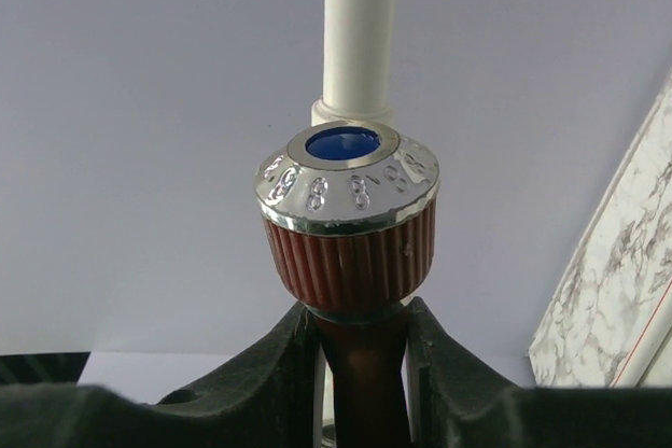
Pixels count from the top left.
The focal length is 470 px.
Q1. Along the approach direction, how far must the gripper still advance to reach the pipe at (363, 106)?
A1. The axial distance from the jaws to the pipe at (363, 106) is 2.9 in.

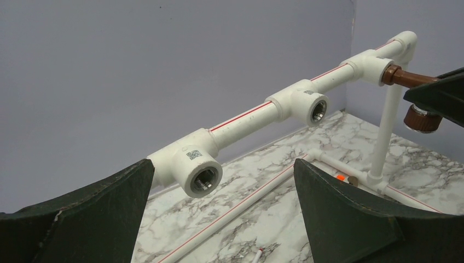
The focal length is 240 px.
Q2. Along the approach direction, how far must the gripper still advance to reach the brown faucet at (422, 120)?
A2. The axial distance from the jaws to the brown faucet at (422, 120) is 4.8 in.

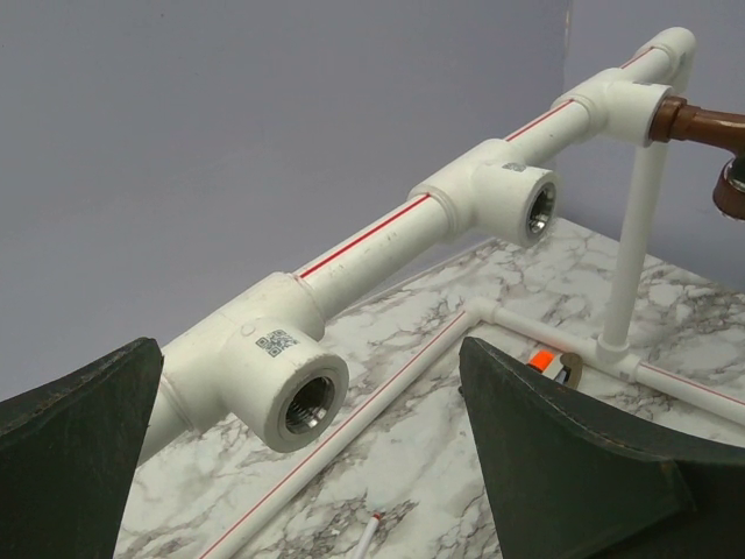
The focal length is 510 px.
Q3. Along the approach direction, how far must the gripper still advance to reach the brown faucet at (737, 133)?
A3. The axial distance from the jaws to the brown faucet at (737, 133) is 6.3 in.

